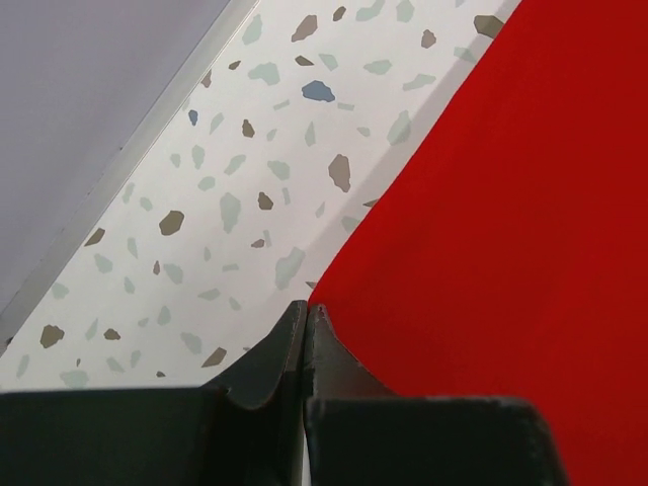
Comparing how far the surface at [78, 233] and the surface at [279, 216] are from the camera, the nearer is the surface at [279, 216].
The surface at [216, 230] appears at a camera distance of 24.5 centimeters.
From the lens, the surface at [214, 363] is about 23.6 centimeters away.
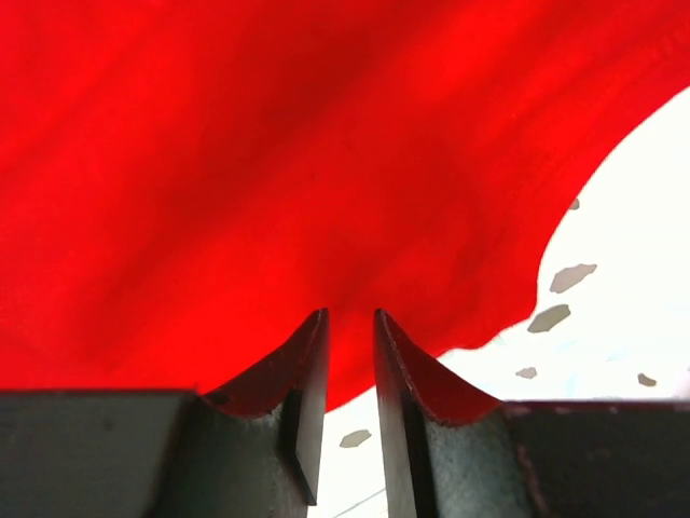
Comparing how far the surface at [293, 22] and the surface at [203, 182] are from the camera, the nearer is the surface at [293, 22].
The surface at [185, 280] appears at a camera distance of 17.0 centimeters.
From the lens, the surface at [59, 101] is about 13.3 centimeters away.
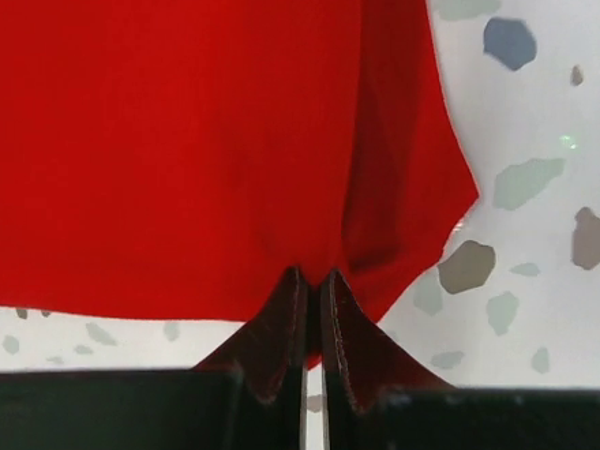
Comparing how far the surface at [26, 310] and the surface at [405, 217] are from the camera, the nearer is the surface at [405, 217].
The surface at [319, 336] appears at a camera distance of 13.0 centimeters.
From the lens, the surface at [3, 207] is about 20.4 centimeters away.
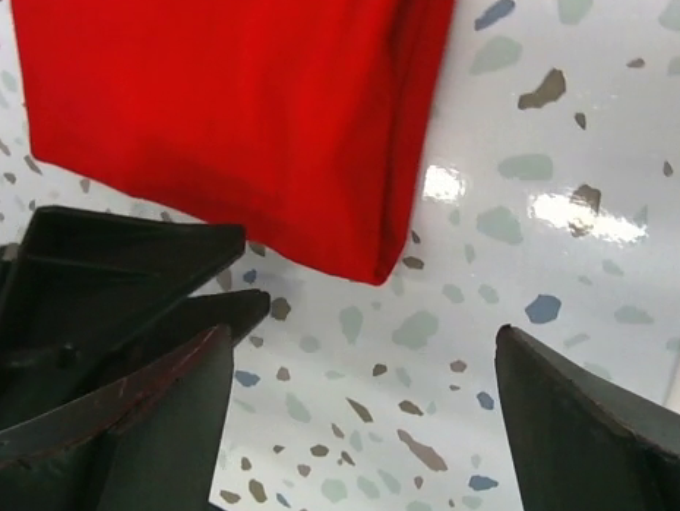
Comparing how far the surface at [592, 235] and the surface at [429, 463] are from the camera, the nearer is the surface at [592, 235].
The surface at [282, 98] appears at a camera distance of 25.7 centimeters.
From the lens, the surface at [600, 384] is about 9.9 centimeters away.
